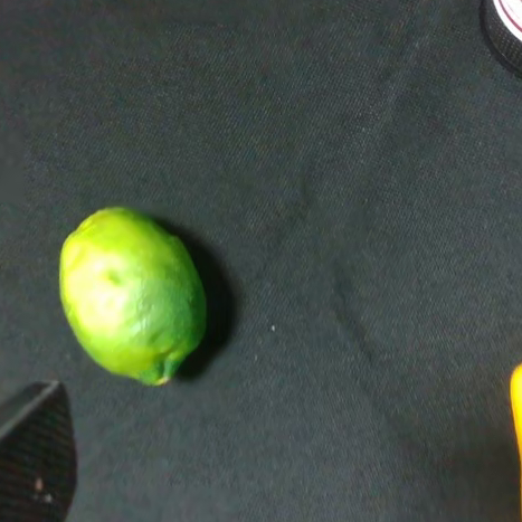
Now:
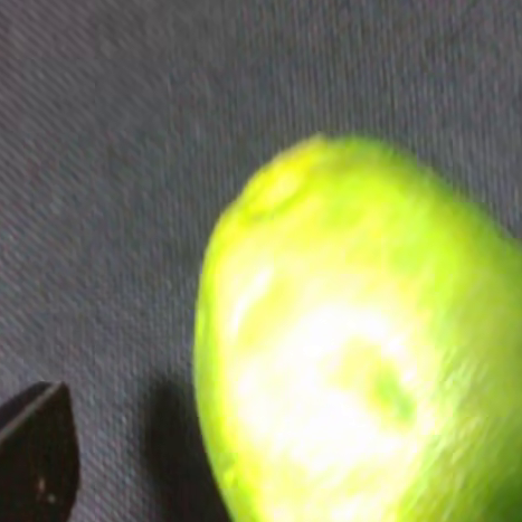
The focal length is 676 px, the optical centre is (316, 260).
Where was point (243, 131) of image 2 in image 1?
[18, 215]
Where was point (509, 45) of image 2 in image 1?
[113, 149]
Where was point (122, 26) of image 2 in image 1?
out of view
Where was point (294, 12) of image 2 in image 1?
[26, 163]
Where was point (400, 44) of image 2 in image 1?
[71, 162]
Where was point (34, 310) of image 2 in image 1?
out of view
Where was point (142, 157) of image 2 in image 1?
out of view
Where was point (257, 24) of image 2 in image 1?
[13, 172]
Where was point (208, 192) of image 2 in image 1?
[11, 244]
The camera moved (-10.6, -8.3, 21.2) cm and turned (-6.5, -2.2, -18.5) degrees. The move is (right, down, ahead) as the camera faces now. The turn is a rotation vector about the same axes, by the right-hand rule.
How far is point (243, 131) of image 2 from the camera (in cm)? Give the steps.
In image 1: (18, 215)
Lens distortion: small
Corrected for the turn = (18, 215) rotated by (6.5, 2.2, 18.5) degrees = (84, 50)
Parallax in x = 84 − 243 = -159 px
Pixels from centre = 84 − 316 = -232 px
Depth = (focal length × move right − pixels from centre × move ahead) ÷ parallax = (676 × (-10.6) − (-232) × 21.2) ÷ (-159) = (-7165.6 − (-4918.4)) ÷ (-159) = -2247.2 ÷ (-159) = 14.1 cm
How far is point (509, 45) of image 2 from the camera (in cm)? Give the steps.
In image 1: (113, 149)
Lens distortion: small
Corrected for the turn = (113, 149) rotated by (6.5, 2.2, 18.5) degrees = (194, 15)
Parallax in x = 194 − 509 = -315 px
Pixels from centre = 194 − 316 = -122 px
Depth = (focal length × move right − pixels from centre × move ahead) ÷ parallax = (676 × (-10.6) − (-122) × 21.2) ÷ (-315) = (-7165.6 − (-2586.4)) ÷ (-315) = -4579.2 ÷ (-315) = 14.5 cm
